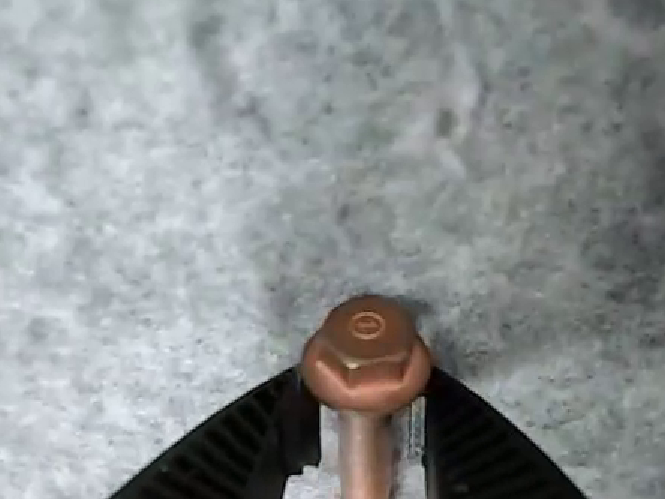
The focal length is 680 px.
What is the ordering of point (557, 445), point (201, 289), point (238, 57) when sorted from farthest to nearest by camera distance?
point (557, 445) > point (201, 289) > point (238, 57)

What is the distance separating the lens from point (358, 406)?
10.4cm

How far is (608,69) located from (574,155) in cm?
1.2

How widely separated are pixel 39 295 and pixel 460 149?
7.0cm

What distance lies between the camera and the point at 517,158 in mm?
96

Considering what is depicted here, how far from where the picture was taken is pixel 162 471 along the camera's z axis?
0.324 feet

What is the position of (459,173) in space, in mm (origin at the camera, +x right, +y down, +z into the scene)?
(18, -11, 97)

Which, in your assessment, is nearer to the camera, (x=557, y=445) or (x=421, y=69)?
(x=421, y=69)

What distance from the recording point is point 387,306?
4.21 inches

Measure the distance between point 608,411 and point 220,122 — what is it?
0.290 feet

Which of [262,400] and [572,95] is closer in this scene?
[572,95]

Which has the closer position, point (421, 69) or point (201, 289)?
point (421, 69)

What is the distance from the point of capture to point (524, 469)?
0.096m

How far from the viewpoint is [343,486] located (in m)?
0.124

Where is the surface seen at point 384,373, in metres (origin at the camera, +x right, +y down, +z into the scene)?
(0.008, 0.019, 0.101)

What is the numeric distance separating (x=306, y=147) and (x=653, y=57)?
4.7cm

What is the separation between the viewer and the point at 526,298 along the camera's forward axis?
110mm

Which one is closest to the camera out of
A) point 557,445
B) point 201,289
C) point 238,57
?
point 238,57

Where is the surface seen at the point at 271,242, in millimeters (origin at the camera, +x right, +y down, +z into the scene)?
(-9, -1, 104)

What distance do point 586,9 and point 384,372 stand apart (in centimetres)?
5.6

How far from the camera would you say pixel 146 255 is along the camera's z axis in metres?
0.106

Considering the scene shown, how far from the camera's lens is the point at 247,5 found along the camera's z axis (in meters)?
0.085

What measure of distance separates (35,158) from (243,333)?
0.137 feet
